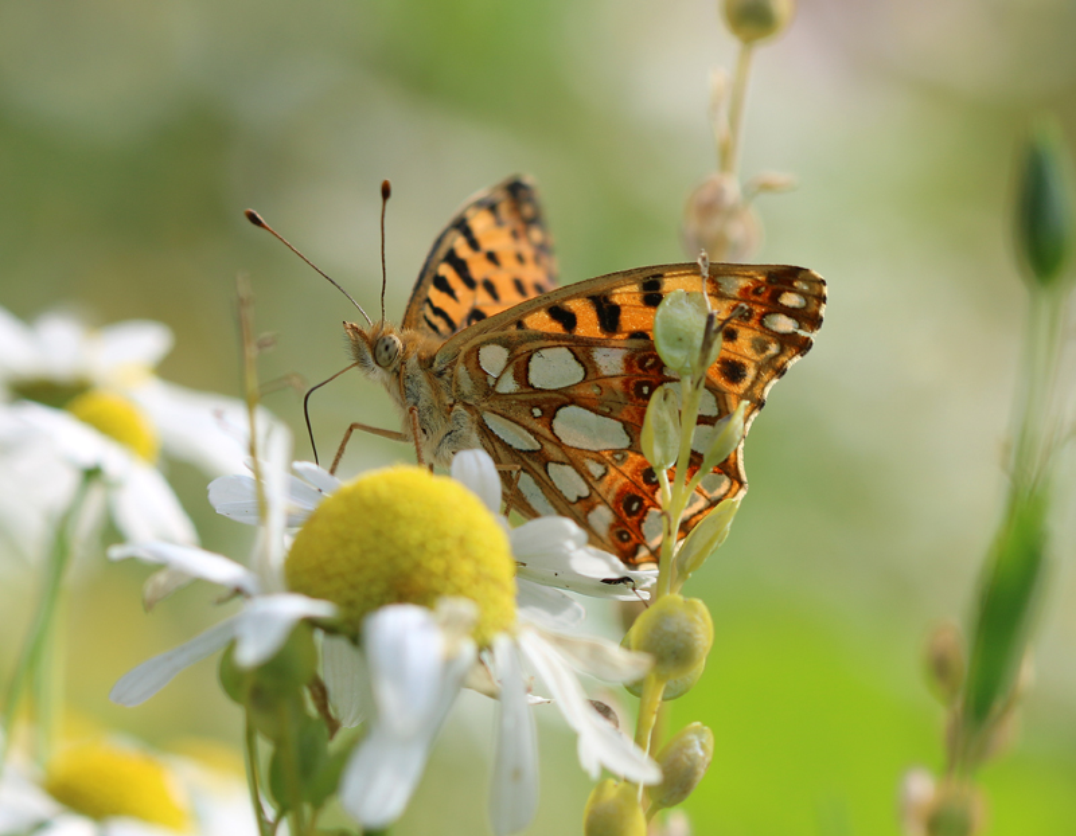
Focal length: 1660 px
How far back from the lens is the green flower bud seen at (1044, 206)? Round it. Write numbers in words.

ten centimetres

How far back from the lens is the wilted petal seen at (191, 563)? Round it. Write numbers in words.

eight centimetres

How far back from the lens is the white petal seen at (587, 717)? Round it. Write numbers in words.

eight centimetres

